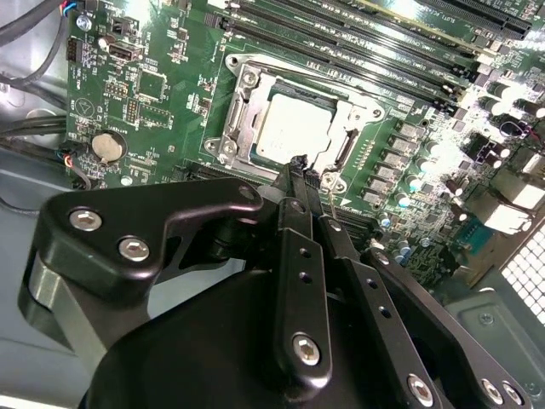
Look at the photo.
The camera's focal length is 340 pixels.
**Let me know the depth of point x=119, y=181. A rough figure will do.**
about 0.24 meters

**Camera distance of point x=37, y=329? A rough figure will do.**
about 0.08 meters

**Give me the depth of the flat cpu cover at x=294, y=128. A rough figure will do.**
about 0.21 meters

**Estimate how far from the lens point x=134, y=260 is. A rough figure will do.**
about 0.07 meters

**From where this photo was taken, how far away is point x=414, y=306? A rough figure will do.**
about 0.10 meters

**The flat cpu cover at x=294, y=128 is how far from point x=134, y=260? A rough figure will do.**
about 0.16 meters

**From where this photo was taken, how far away is point x=26, y=178? A rough figure will do.**
about 0.24 meters

